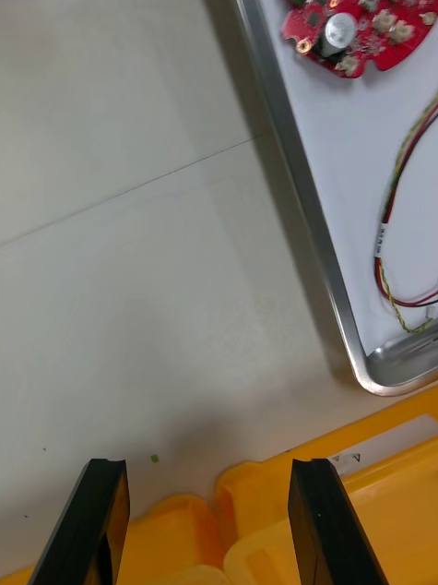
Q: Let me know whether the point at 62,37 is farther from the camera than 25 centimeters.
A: No
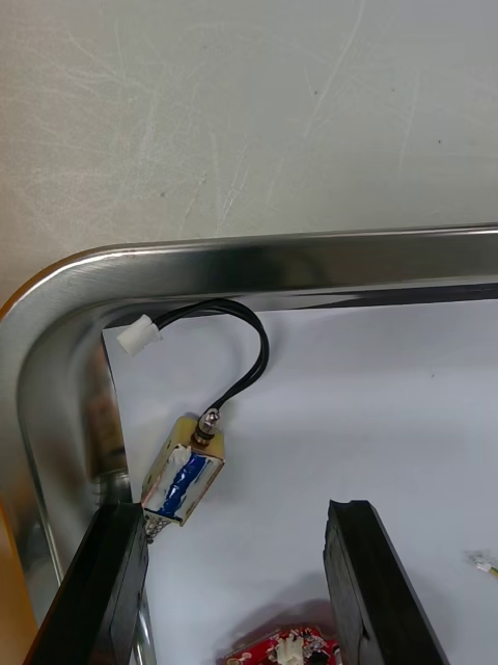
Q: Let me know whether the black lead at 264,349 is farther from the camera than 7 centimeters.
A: Yes
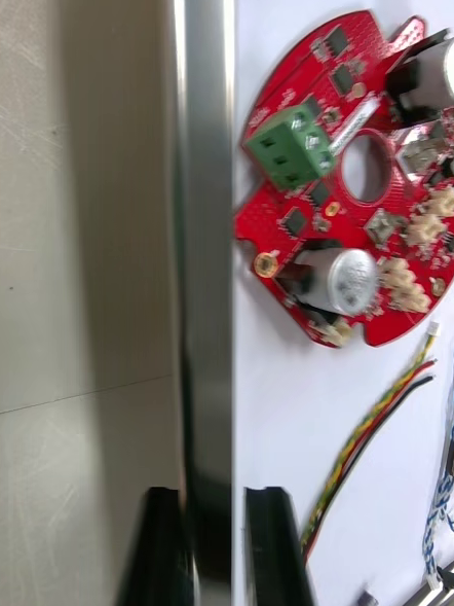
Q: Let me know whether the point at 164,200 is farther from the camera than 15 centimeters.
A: No
